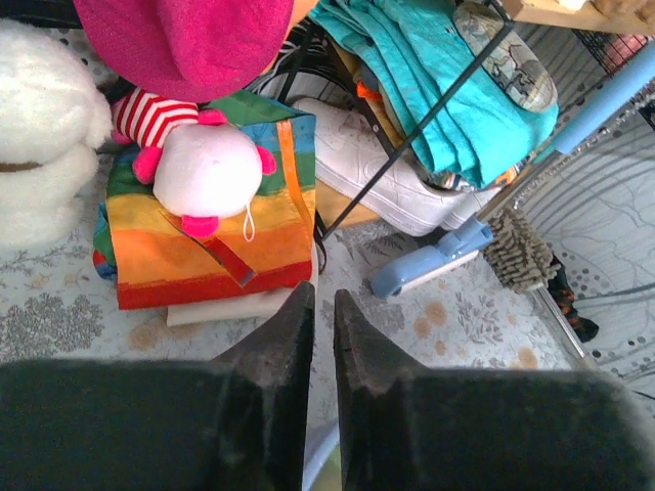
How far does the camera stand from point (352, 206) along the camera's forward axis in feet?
1.65

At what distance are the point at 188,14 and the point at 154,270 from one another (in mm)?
242

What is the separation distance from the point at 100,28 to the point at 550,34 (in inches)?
29.24

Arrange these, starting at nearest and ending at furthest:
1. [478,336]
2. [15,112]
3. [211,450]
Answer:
[211,450], [15,112], [478,336]

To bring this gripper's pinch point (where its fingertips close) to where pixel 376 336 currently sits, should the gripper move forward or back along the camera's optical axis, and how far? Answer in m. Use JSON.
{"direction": "back", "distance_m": 0.052}

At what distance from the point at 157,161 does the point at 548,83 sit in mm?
451

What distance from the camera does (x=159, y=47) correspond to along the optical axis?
338 millimetres

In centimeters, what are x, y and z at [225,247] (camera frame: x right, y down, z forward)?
(-11.7, -0.6, 46.1)

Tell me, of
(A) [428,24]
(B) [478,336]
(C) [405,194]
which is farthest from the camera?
(B) [478,336]

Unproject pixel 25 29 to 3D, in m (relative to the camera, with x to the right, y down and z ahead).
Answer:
(-0.241, -0.178, 0.314)

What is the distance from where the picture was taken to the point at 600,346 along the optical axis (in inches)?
30.10

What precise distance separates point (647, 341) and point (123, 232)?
84.9 centimetres

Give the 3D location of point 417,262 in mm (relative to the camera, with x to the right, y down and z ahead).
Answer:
(126, 14, 557)

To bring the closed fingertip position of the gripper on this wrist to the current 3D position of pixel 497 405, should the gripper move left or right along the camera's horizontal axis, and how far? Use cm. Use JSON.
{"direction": "right", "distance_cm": 1.6}

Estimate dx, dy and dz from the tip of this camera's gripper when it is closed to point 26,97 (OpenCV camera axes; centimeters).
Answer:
(-22.3, -13.1, 14.4)

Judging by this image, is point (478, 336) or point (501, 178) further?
point (478, 336)

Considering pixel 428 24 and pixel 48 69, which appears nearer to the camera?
pixel 48 69

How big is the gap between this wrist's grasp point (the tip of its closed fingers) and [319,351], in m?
0.38

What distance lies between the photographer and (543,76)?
44.5cm

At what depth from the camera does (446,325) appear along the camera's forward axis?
24.34 inches

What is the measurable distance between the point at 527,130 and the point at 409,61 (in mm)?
158

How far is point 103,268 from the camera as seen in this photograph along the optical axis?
429mm

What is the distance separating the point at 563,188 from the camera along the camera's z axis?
767 mm

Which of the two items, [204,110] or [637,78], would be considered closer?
[637,78]

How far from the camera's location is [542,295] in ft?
2.36

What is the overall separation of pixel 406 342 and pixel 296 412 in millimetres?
515

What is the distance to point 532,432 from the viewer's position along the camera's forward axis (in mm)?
32
